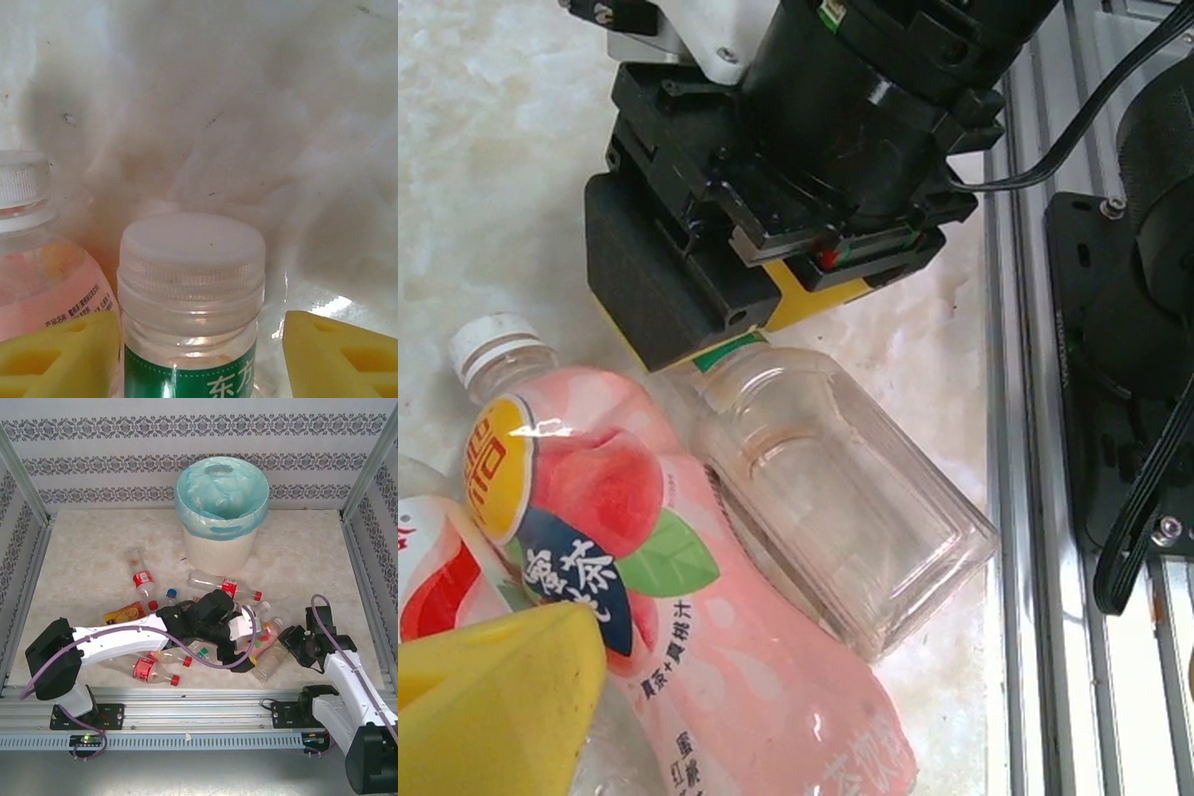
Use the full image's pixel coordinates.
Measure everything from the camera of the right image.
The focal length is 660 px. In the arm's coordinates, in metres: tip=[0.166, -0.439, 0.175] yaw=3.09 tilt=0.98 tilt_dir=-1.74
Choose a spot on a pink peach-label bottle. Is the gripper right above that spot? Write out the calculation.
Pink peach-label bottle: at (657, 614)
Where the gripper would land: (837, 704)
Error right in the picture ≈ -0.051 m
Error up in the picture ≈ 0.021 m
Picture right, in the arm's axes = (cos(yaw), sin(yaw)) = (cos(3.09), sin(3.09)) = (-0.999, 0.052)
Picture up, in the arm's axes = (-sin(yaw), cos(yaw)) = (-0.052, -0.999)
Move = error right · picture right + error up · picture up = -0.051 · (-0.999, 0.052) + 0.021 · (-0.052, -0.999) = (0.050, -0.024) m
Goal = tip + move = (0.166, -0.439) + (0.050, -0.024) = (0.216, -0.463) m
Length of the move = √(0.050² + (-0.024)²) = 0.055 m
Lined up (within 0.02 m)? 0.055 ≥ 0.02, so no
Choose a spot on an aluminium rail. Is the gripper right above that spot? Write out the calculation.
Aluminium rail: at (1037, 416)
Where the gripper would land: (837, 704)
Error right in the picture ≈ 0.091 m
Error up in the picture ≈ 0.129 m
Picture right, in the arm's axes = (cos(yaw), sin(yaw)) = (cos(3.09), sin(3.09)) = (-0.999, 0.052)
Picture up, in the arm's axes = (-sin(yaw), cos(yaw)) = (-0.052, -0.999)
Move = error right · picture right + error up · picture up = 0.091 · (-0.999, 0.052) + 0.129 · (-0.052, -0.999) = (-0.098, -0.124) m
Goal = tip + move = (0.166, -0.439) + (-0.098, -0.124) = (0.068, -0.563) m
Length of the move = √((-0.098)² + (-0.124)²) = 0.158 m
Lined up (within 0.02 m)? 0.158 ≥ 0.02, so no
